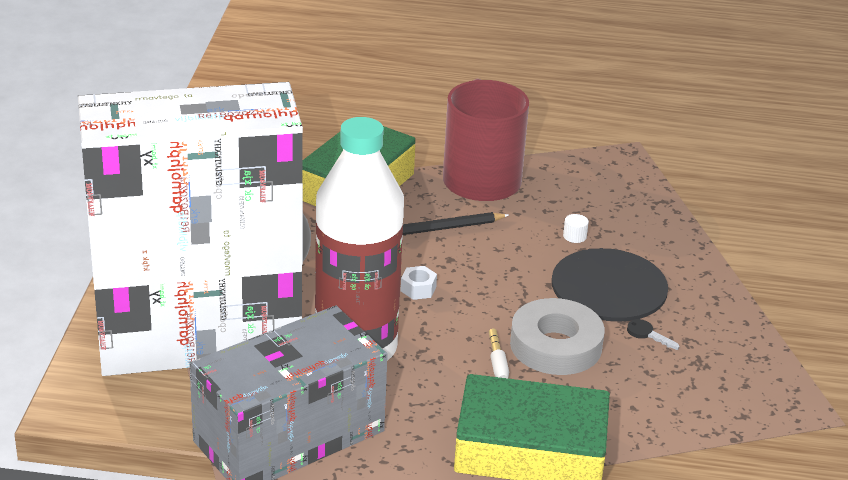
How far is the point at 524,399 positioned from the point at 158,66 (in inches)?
85.08

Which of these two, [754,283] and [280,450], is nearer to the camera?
[280,450]

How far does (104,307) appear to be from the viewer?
118.0 centimetres

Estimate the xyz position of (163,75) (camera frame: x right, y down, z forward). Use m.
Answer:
(-0.503, -0.317, 3.161)

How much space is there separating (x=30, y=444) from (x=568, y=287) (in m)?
0.44

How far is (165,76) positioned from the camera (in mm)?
3158

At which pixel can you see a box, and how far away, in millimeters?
(288, 396), 1099 millimeters

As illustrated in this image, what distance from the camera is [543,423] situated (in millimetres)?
1139

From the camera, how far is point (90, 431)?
1167mm

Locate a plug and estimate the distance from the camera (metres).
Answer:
(498, 356), 1.238 metres

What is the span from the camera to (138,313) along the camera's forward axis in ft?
3.90

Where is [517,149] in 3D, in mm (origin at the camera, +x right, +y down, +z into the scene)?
(81, -78, 1415)

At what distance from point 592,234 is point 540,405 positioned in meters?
0.28

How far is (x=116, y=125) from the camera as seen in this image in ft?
3.67

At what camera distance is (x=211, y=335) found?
1.22m

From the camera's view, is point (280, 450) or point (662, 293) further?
point (662, 293)

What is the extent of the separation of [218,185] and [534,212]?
1.208ft

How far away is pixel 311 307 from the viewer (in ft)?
4.25

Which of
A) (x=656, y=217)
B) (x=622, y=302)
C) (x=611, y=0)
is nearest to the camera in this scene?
(x=622, y=302)
